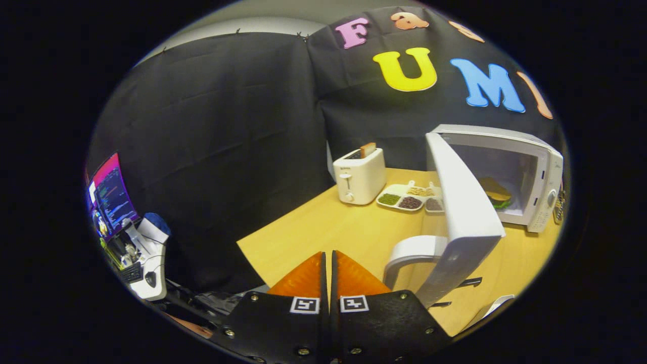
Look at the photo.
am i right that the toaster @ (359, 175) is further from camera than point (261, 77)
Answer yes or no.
No
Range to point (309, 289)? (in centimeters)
8.3 centimeters
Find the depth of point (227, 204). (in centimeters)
68.0 centimeters
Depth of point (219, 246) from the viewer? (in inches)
26.2 inches
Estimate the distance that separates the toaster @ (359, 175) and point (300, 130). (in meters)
0.537 meters
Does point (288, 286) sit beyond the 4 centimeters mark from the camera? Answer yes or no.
Yes
